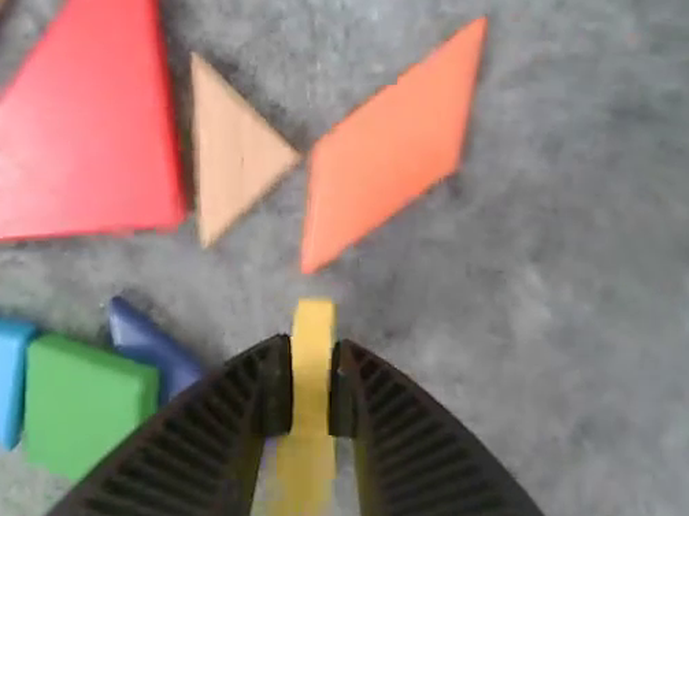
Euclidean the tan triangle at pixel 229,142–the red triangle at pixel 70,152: 3.7 cm
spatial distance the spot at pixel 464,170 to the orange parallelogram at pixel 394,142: 2.1 cm
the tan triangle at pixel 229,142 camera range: 14.8 cm
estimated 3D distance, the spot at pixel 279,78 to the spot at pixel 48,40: 5.2 cm
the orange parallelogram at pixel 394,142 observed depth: 15.5 cm
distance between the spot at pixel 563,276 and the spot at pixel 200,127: 10.5 cm
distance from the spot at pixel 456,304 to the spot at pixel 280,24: 8.7 cm
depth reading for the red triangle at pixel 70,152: 14.3 cm
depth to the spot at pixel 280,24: 14.8 cm
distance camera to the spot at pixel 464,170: 16.3 cm
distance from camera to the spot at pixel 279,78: 15.2 cm
